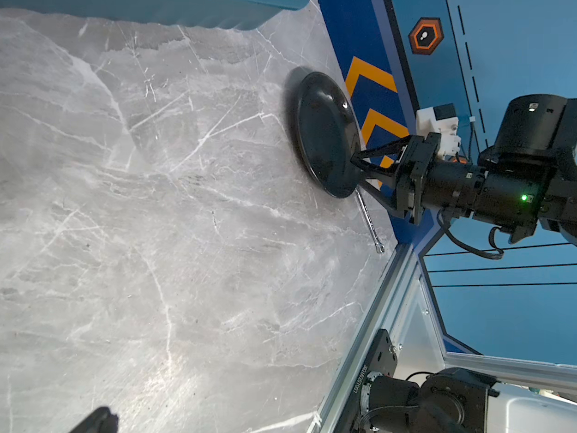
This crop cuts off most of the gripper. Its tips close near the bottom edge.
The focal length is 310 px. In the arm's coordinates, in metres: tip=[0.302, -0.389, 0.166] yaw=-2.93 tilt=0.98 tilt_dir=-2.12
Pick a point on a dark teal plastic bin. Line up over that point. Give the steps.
Dark teal plastic bin: pixel (187, 1)
Where the gripper would land: (93, 365)
Gap right in the picture ≈ 0.019 m
Gap up in the picture ≈ 0.224 m
Picture right, in the arm's axes = (cos(yaw), sin(yaw)) = (cos(-2.93), sin(-2.93)) = (-0.978, -0.210)
Picture up, in the arm's axes = (-sin(yaw), cos(yaw)) = (0.210, -0.978)
Move = gap right × picture right + gap up × picture up = 0.019 × (-0.978, -0.210) + 0.224 × (0.210, -0.978) = (0.028, -0.223) m
Target = tip + move = (0.302, -0.389) + (0.028, -0.223) = (0.330, -0.612) m
Distance to move = √(0.028² + (-0.223)²) = 0.225 m
Lined up before the move (within 0.02 m)? 0.225 ≥ 0.02, so no
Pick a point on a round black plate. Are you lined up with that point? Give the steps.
Round black plate: pixel (325, 126)
Where the gripper would land: (93, 365)
Gap right in the picture ≈ 0.254 m
Gap up in the picture ≈ 0.253 m
Picture right, in the arm's axes = (cos(yaw), sin(yaw)) = (cos(-2.93), sin(-2.93)) = (-0.978, -0.210)
Picture up, in the arm's axes = (-sin(yaw), cos(yaw)) = (0.210, -0.978)
Move = gap right × picture right + gap up × picture up = 0.254 × (-0.978, -0.210) + 0.253 × (0.210, -0.978) = (-0.195, -0.301) m
Target = tip + move = (0.302, -0.389) + (-0.195, -0.301) = (0.107, -0.690) m
Distance to move = √((-0.195)² + (-0.301)²) = 0.359 m
Lined up (within 0.02 m)? 0.359 ≥ 0.02, so no
